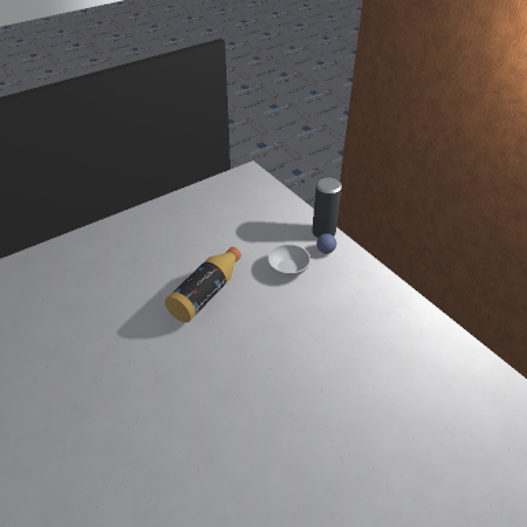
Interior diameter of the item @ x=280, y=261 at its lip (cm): 8
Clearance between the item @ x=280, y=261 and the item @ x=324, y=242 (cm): 3
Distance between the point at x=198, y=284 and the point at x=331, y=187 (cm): 34
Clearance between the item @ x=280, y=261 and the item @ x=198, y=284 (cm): 6
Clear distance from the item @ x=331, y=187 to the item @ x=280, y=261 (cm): 7
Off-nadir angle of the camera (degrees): 46
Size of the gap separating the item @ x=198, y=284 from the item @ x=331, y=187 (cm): 18
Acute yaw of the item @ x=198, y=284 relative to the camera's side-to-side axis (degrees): 57
